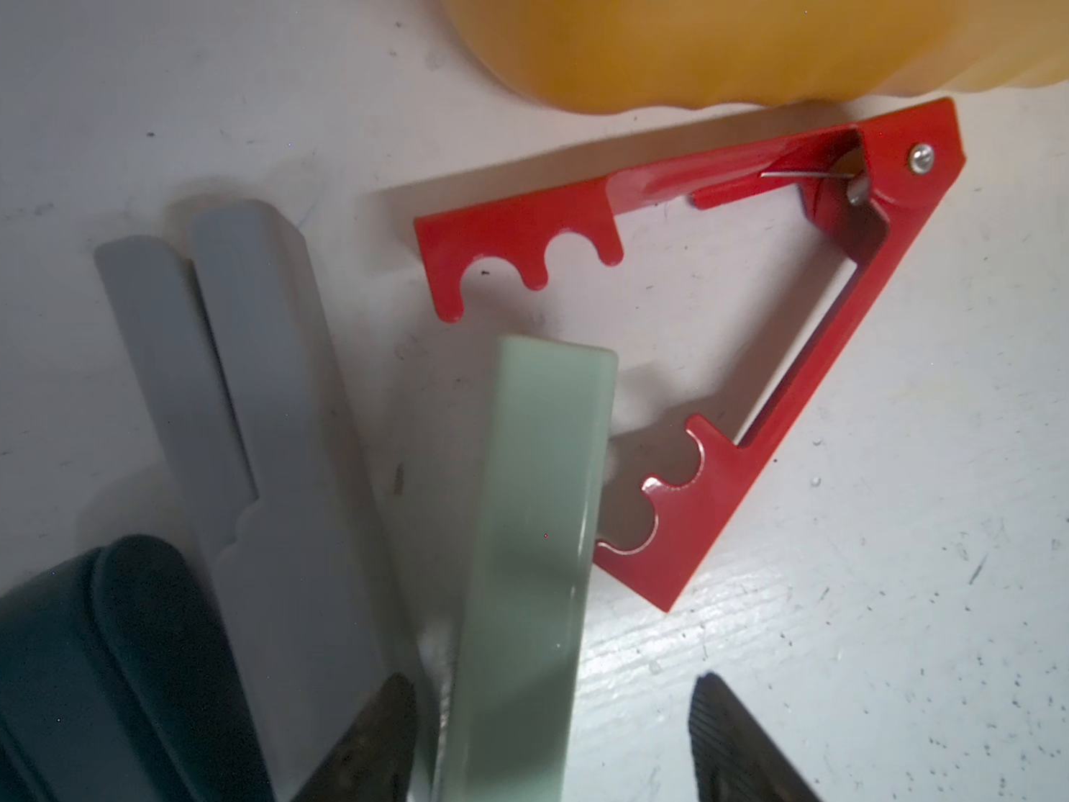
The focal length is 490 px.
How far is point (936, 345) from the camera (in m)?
0.16
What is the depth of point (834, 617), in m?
0.15
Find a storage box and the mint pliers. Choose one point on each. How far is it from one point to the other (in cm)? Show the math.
Storage box: at (686, 52), depth ≈ 9.7 cm
Mint pliers: at (537, 524), depth ≈ 10.3 cm
Offset across the image ≈ 9.4 cm
Depth offset = 10.3 − 9.7 = 0.6 cm
Straight-line distance = √(offset across the image² + depth offset²) = √(9.4² + 0.6²) = 9.4 cm
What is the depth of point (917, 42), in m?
0.10
